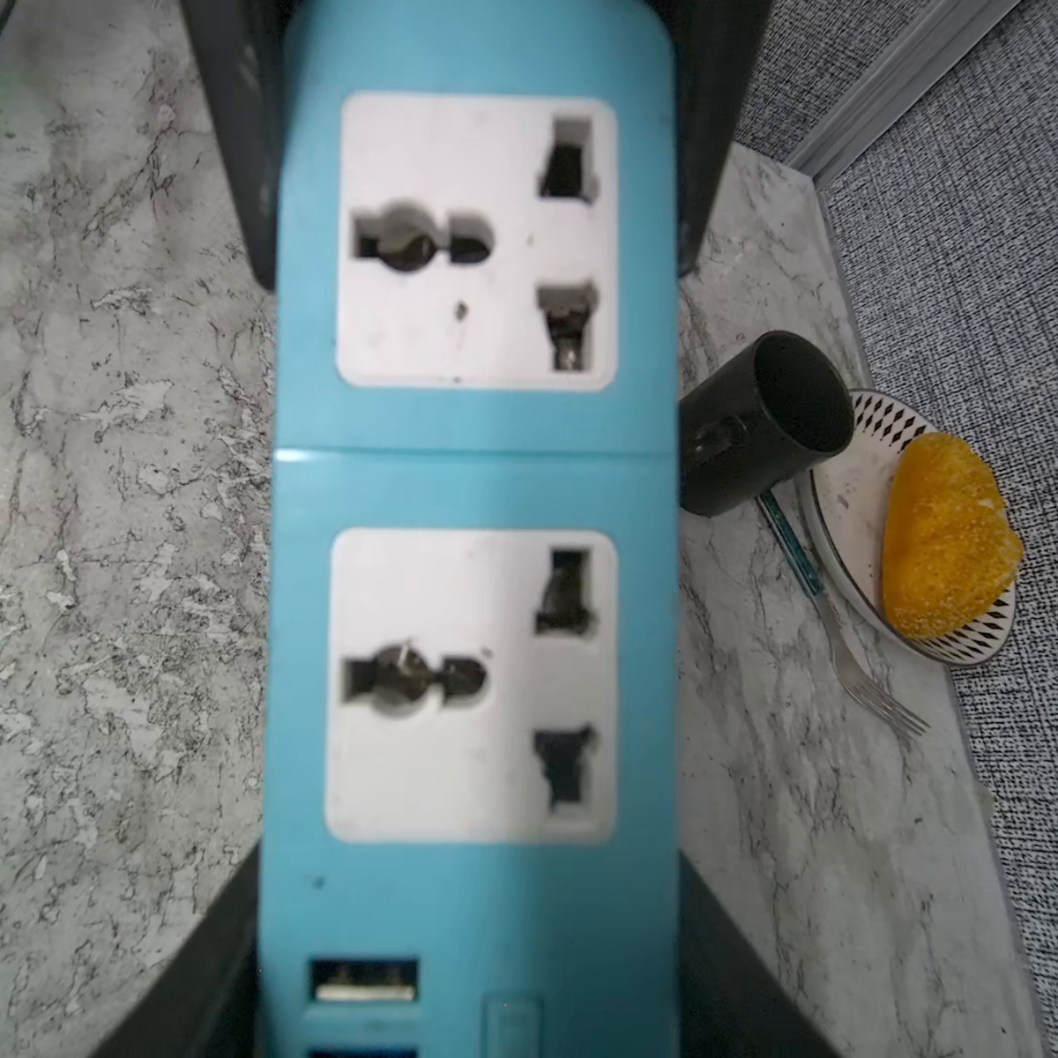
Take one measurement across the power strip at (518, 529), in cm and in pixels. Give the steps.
Physical size ≈ 4.8 cm
Edges: (272, 525), (678, 533)
Apparent size = √((678 − 272)² + (533 − 525)²) = 406 px
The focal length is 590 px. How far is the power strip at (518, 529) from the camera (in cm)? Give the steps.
Distance = focal length × physical size / apparent size = 590 × 4.8 / 406 = 7.0 cm
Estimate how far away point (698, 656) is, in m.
0.394
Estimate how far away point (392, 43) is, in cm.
7.2
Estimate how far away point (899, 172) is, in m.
0.614
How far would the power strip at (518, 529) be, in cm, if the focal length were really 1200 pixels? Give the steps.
Distance = focal length × physical size / apparent size = 1200 × 4.8 / 406 = 14.2 cm
